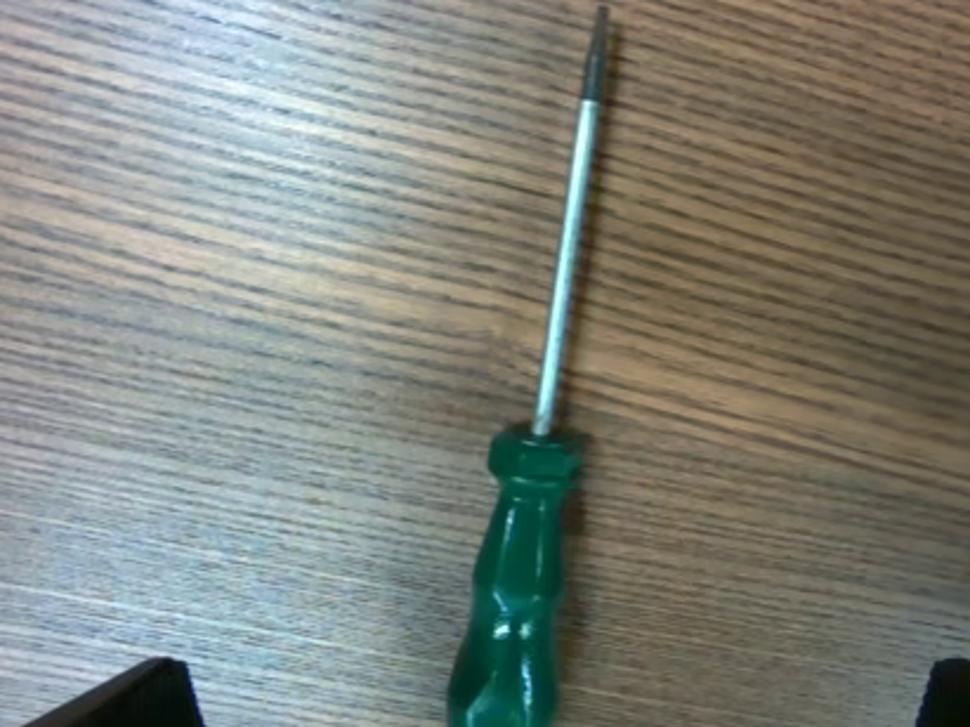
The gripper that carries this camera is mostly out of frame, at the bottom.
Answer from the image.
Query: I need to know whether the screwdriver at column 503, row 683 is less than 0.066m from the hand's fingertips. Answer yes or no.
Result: yes
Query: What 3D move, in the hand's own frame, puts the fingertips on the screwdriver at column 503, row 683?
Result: 0.010m left, 0.024m down and 0.027m forward
